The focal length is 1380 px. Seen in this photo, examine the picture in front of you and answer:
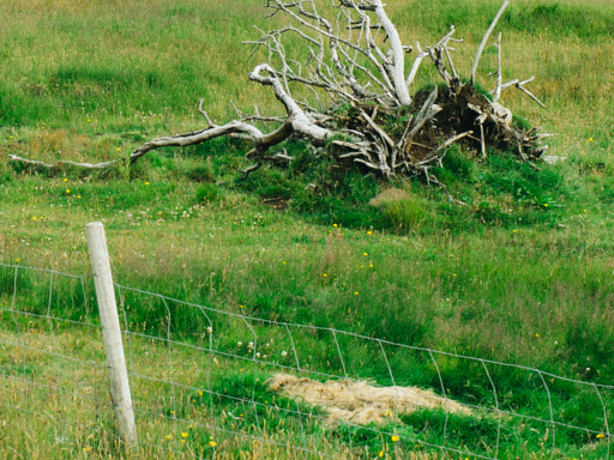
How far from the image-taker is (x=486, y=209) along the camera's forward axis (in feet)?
50.6

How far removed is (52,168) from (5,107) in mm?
3737

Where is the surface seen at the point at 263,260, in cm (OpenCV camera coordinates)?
(-42, 27, 1267)

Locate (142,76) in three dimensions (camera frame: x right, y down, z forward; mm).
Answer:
(-2622, -2462, 21976)

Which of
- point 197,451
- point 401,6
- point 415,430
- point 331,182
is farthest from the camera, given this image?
point 401,6

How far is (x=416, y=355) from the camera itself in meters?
10.3

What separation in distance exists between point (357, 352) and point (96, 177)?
6.48 meters

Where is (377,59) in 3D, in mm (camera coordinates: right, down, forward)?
(816, -2116, 17538)

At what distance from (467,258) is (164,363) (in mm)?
4031

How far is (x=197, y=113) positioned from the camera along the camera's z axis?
2054 centimetres

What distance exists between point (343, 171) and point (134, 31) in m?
11.0

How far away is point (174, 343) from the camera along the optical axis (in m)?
10.1

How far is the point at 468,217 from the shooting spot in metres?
15.1

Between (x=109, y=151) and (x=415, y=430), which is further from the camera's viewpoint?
(x=109, y=151)

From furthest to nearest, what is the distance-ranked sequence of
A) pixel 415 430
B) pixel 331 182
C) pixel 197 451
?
1. pixel 331 182
2. pixel 415 430
3. pixel 197 451

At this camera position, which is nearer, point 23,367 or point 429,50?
point 23,367

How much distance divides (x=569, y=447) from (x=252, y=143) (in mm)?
9080

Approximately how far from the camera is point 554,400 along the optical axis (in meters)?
9.75

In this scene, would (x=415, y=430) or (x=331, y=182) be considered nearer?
(x=415, y=430)

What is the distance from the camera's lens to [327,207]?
1523 cm

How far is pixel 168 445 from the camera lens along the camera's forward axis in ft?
23.0

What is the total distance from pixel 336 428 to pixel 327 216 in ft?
22.6

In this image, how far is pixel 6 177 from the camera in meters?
15.9
